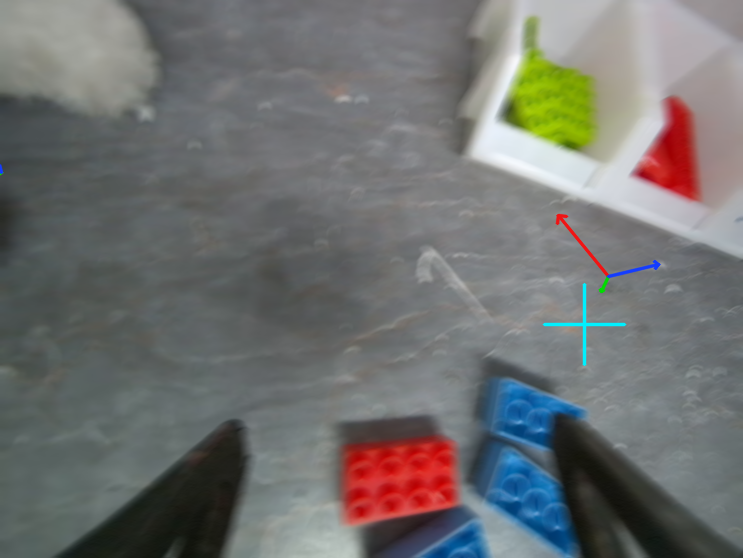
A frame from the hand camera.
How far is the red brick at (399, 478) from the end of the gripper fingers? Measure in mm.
102 millimetres
